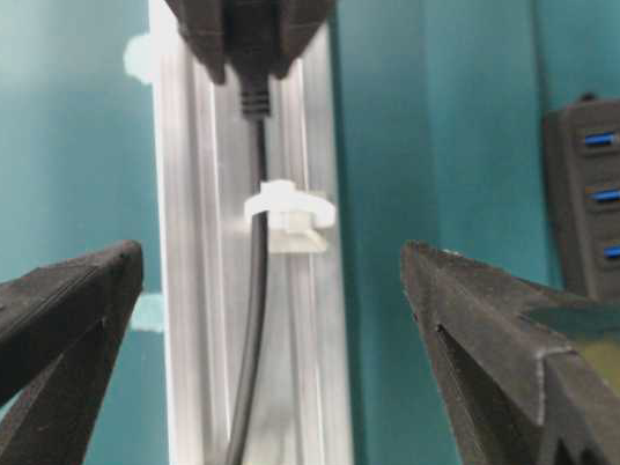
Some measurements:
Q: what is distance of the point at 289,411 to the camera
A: Roughly 251 millimetres.
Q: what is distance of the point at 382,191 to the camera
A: Roughly 285 millimetres.
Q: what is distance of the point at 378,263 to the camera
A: Roughly 282 millimetres.
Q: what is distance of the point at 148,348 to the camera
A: Roughly 265 millimetres.
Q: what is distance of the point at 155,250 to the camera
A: Roughly 267 millimetres.
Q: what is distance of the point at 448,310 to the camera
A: Roughly 123 millimetres.
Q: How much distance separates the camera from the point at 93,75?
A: Approximately 268 millimetres.
